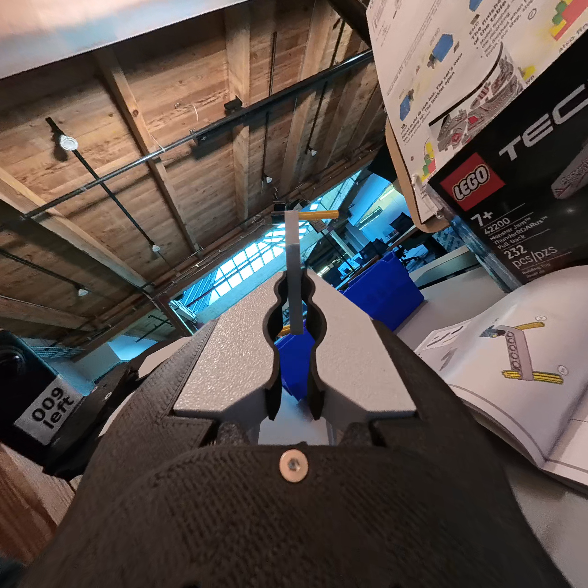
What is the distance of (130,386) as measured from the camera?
18.7cm

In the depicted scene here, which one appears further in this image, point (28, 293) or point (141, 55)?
point (28, 293)

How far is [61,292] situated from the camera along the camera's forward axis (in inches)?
147.36

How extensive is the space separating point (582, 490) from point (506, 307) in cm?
11.3

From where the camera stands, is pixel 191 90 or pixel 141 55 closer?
pixel 141 55

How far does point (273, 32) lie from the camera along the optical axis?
109.41 inches

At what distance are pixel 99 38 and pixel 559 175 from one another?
178.1 cm

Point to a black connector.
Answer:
[280,210]

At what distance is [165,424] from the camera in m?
0.06

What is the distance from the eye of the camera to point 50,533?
21.41 inches

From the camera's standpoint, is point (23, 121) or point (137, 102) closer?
point (23, 121)

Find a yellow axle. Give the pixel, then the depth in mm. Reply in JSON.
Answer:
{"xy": [318, 215], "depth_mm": 145}

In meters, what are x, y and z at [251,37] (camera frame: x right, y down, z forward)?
(-0.457, -2.766, 2.657)

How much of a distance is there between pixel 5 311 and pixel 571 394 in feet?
15.60

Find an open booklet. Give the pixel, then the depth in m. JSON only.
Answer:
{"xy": [509, 366], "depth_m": 0.126}

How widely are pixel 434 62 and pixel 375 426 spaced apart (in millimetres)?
453

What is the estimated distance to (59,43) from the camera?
1049 mm

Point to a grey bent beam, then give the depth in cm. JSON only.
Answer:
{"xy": [292, 254], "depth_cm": 13.3}

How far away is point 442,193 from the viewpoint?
0.20 metres

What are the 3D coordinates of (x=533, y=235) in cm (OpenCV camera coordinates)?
(16.4, -4.0, 16.9)

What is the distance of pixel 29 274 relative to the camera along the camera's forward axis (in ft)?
10.32
